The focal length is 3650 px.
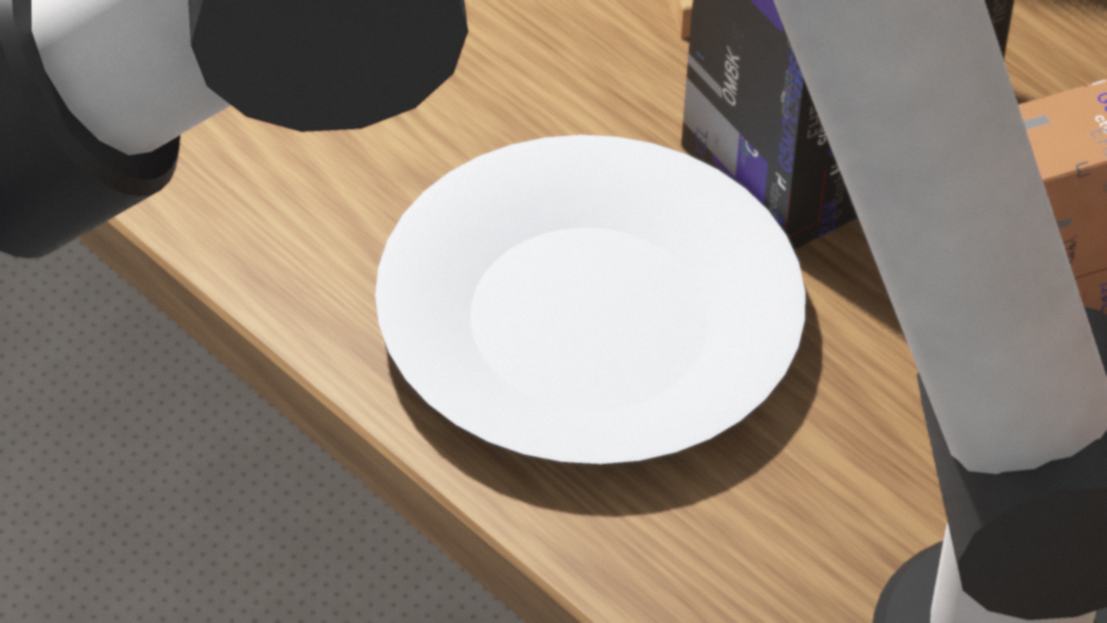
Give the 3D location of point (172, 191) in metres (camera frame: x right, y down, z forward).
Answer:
(-0.136, -0.043, 1.303)

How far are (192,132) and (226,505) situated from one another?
763 mm

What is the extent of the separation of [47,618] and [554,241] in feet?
2.617

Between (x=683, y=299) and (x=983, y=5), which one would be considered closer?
(x=983, y=5)

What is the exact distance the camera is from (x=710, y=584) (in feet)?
3.931

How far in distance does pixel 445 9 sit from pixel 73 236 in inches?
4.88

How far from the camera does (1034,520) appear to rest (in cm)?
104.1

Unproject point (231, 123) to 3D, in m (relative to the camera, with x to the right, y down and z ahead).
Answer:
(-0.117, -0.068, 1.325)

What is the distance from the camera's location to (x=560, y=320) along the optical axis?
1264 millimetres

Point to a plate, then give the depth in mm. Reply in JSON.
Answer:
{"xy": [590, 298], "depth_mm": 1271}

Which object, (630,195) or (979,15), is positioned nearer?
(979,15)

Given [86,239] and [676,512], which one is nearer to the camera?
[676,512]

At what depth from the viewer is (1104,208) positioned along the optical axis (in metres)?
1.212

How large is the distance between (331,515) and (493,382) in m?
0.829

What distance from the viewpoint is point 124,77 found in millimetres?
874

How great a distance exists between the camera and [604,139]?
1.302 m

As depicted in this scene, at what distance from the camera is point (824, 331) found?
49.97 inches

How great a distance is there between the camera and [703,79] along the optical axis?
128.5cm
